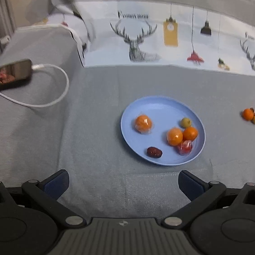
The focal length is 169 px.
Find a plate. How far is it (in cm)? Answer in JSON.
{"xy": [159, 106], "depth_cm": 42.6}
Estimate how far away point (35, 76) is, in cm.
27.3
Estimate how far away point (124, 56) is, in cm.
58.9
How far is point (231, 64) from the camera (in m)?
0.606
